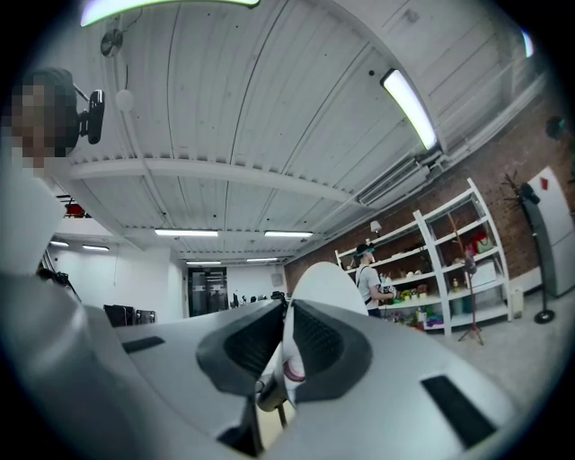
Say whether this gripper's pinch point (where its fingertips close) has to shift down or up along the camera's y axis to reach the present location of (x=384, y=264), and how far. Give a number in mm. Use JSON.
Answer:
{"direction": "down", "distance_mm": 627}

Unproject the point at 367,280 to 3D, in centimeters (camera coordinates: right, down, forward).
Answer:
(88.6, 53.1, 137.0)

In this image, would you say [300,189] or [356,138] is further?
[300,189]

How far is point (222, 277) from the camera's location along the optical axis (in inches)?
175.78

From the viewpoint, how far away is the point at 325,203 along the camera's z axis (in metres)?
2.844

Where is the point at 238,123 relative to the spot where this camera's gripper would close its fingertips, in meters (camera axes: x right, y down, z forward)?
(-0.523, -1.190, 0.993)

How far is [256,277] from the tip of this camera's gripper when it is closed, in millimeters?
4946

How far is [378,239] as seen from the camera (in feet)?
7.552

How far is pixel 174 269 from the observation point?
357.8 centimetres

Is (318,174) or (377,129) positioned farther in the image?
(318,174)

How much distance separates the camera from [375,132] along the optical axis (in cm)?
132.8

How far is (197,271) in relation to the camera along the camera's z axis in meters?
4.355

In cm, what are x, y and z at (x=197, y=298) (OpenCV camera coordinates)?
(-333.8, 231.2, 399.2)

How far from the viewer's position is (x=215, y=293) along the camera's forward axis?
4.228 meters

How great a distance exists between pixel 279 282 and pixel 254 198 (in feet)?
11.487

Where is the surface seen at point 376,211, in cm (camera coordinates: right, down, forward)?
(205.5, -54.1, 285.1)

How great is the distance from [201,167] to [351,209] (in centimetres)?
326.0

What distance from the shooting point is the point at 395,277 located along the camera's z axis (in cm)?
234.0

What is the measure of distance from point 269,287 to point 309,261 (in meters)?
1.800

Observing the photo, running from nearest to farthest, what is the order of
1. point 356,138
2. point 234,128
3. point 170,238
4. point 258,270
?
point 234,128 < point 356,138 < point 170,238 < point 258,270

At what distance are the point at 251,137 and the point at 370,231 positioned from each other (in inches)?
126.52

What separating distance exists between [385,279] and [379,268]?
602 mm

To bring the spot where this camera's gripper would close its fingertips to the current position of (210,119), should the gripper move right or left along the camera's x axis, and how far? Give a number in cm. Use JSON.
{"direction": "left", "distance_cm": 78.1}

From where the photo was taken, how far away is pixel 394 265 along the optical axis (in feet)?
7.901

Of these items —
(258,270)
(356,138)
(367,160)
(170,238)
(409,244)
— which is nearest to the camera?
(356,138)

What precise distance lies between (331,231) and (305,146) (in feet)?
10.552

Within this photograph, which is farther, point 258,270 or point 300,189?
point 258,270
